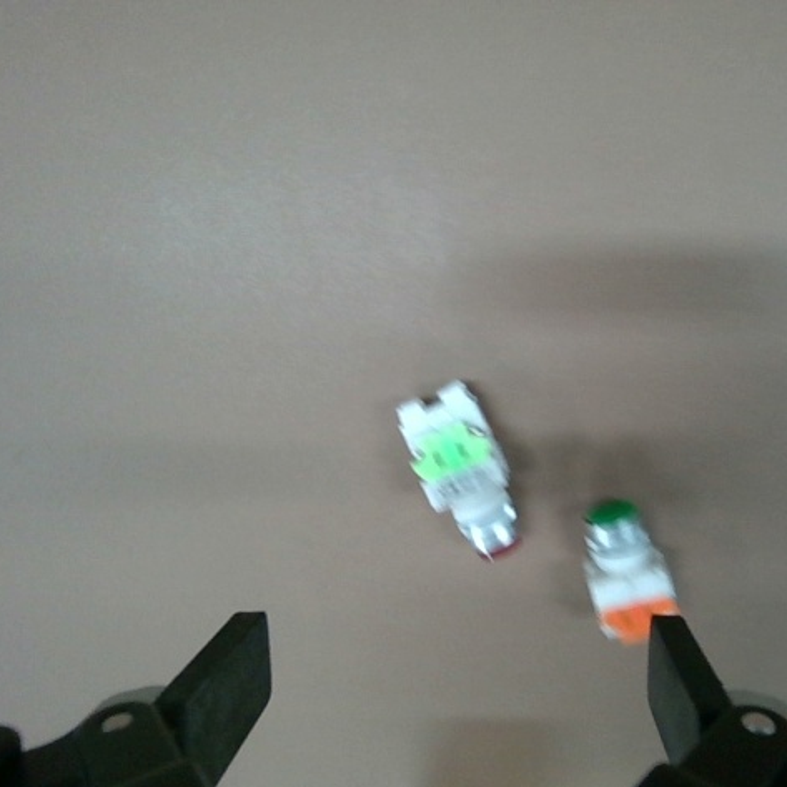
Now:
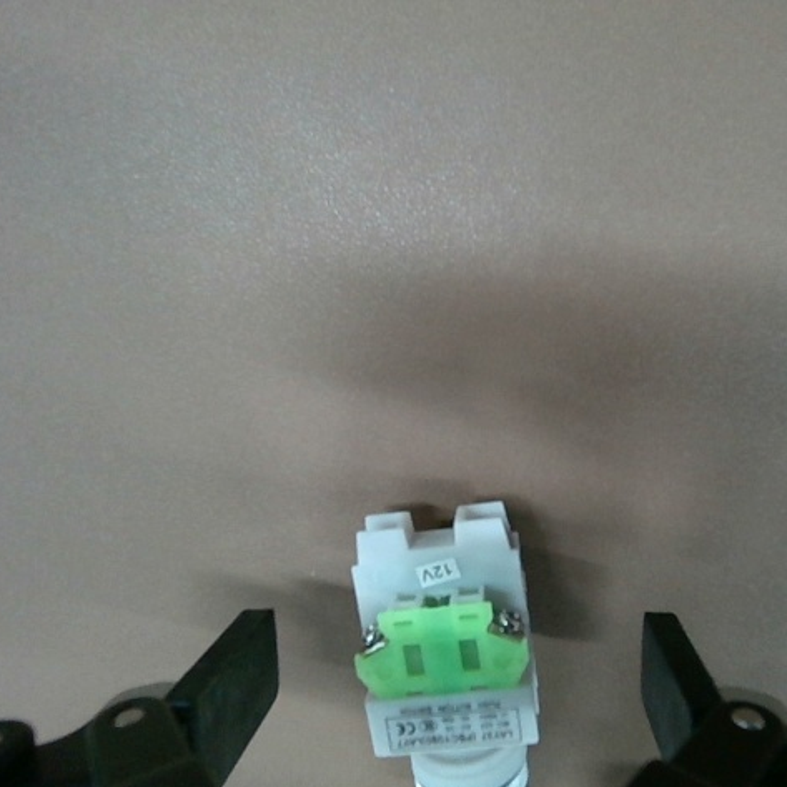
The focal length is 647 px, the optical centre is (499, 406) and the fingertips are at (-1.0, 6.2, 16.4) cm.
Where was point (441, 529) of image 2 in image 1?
[437, 401]
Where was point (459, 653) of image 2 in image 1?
[457, 449]
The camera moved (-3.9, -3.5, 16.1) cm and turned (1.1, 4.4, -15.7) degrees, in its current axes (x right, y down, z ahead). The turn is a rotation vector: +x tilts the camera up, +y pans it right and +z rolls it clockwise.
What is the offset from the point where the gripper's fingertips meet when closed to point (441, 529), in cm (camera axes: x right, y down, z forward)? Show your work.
In image 1: (437, 401)
Lens distortion: small
With the camera's turn undone = (437, 401) rotated by (-1.1, -4.4, 15.7) degrees = (389, 390)
Disparity in y = 390 − 529 = -139 px
Pixels from centre = 390 − 406 = -16 px
Depth = (focal length × move down − pixels from centre × move ahead) ÷ disparity = (647 × (-3.5) − (-16) × 16.1) ÷ (-139) = (-2264.5 − (-257.6)) ÷ (-139) = -2006.9 ÷ (-139) = 14.4 cm
Right of the camera = (x − centre x) × depth ÷ focal length = (441 − 499) × 14.4 ÷ 647 = -1.3 cm
Down from the camera = (y − centre y) × depth ÷ focal length = (529 − 406) × 14.4 ÷ 647 = 2.7 cm
From the fingertips = (right, down, depth) − fingertips = (-1.3, 2.7, 14.4) − (-1.0, 6.2, 16.4) = (-0.3, -3.5, -2.0) cm
Between the fingers? no
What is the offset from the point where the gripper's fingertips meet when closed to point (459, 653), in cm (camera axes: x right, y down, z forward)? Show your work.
In image 1: (457, 449)
Lens distortion: small
With the camera's turn undone = (457, 449) rotated by (-1.1, -4.4, 15.7) degrees = (395, 442)
Disparity in y = 442 − 653 = -211 px
Pixels from centre = 442 − 406 = 36 px
Depth = (focal length × move down − pixels from centre × move ahead) ÷ disparity = (647 × (-3.5) − 36 × 16.1) ÷ (-211) = (-2264.5 − 579.6) ÷ (-211) = -2844.1 ÷ (-211) = 13.5 cm
Right of the camera = (x − centre x) × depth ÷ focal length = (459 − 499) × 13.5 ÷ 647 = -0.8 cm
Down from the camera = (y − centre y) × depth ÷ focal length = (653 − 406) × 13.5 ÷ 647 = 5.2 cm
From the fingertips = (right, down, depth) − fingertips = (-0.8, 5.2, 13.5) − (-1.0, 6.2, 16.4) = (0.2, -1.0, -2.9) cm
Between the fingers? maybe
